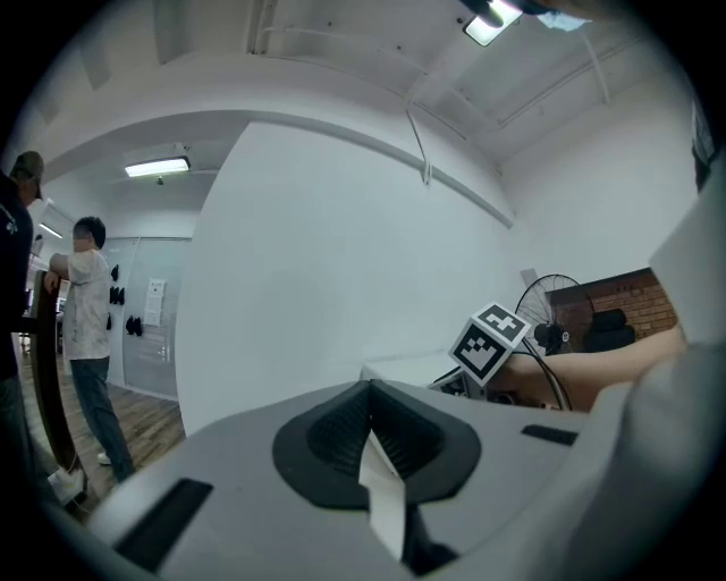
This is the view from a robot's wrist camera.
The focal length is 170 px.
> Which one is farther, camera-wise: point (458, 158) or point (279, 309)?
point (458, 158)
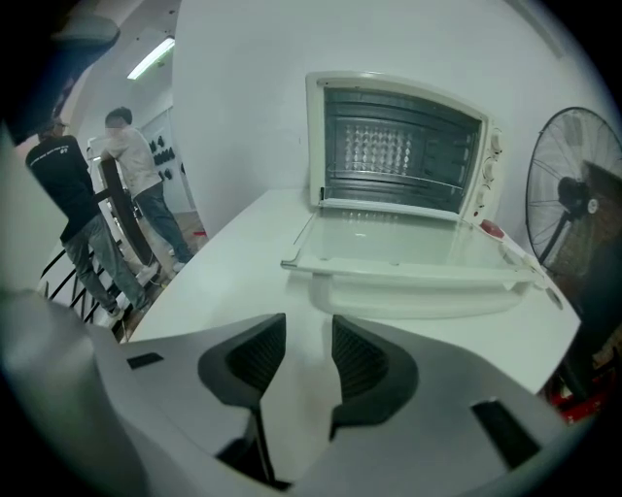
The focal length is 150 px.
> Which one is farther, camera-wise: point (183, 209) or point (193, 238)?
point (183, 209)
